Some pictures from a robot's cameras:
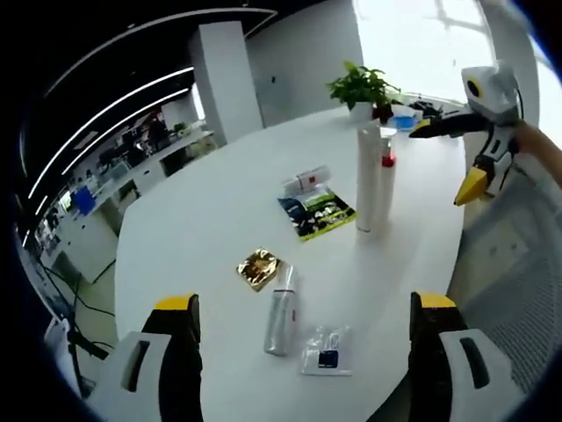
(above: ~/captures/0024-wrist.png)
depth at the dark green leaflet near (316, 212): 0.36 metres
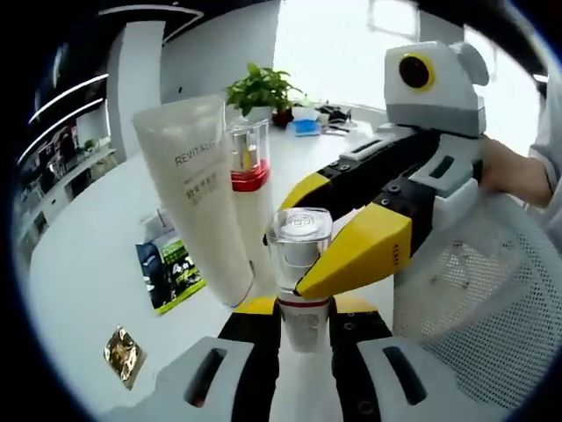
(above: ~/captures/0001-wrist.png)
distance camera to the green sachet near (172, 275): 0.19 metres
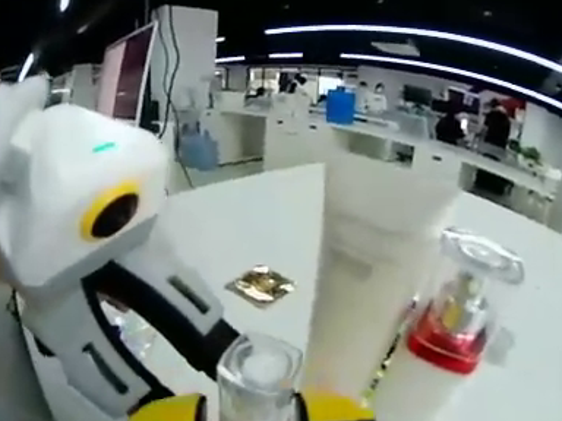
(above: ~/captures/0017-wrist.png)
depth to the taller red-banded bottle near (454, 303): 0.11 metres
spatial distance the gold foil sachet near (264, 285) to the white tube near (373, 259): 0.24 metres
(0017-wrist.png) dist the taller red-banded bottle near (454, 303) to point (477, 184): 3.14 metres
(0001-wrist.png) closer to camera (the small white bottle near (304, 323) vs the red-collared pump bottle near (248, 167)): The small white bottle
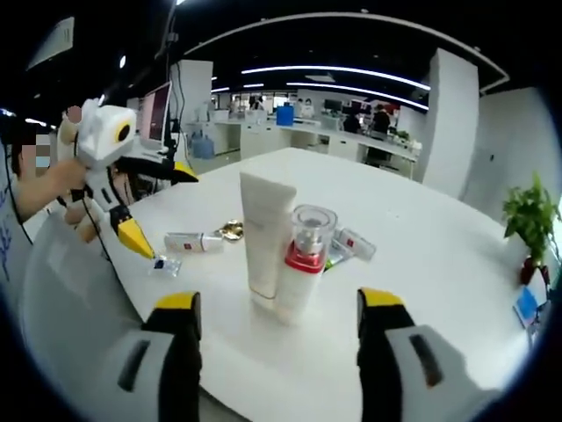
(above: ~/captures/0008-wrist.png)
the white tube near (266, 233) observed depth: 0.17 metres
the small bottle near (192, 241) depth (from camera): 0.31 metres
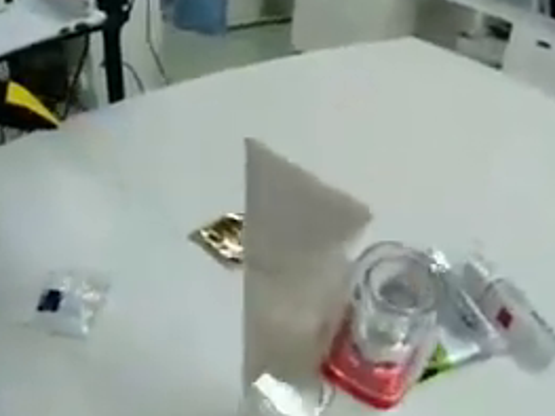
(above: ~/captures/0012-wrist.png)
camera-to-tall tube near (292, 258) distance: 0.17 metres
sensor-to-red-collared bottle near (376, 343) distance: 0.15 metres
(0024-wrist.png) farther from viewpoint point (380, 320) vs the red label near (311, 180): The red label near (311, 180)
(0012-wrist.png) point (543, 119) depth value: 0.76 metres
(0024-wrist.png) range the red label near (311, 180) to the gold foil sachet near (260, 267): 0.25 metres
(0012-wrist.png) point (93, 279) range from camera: 0.35 metres
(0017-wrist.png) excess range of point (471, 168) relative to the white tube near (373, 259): 2.23 metres
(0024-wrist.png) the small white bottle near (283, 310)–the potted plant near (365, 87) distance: 1.06 metres
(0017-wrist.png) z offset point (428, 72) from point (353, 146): 1.55 metres
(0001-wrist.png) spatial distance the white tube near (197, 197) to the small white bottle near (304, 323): 0.09 metres
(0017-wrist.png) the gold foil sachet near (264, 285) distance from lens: 0.35 metres
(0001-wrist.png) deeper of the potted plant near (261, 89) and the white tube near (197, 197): The potted plant
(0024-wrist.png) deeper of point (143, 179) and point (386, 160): Point (143, 179)
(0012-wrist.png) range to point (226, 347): 0.31 metres
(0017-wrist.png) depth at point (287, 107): 3.05 metres
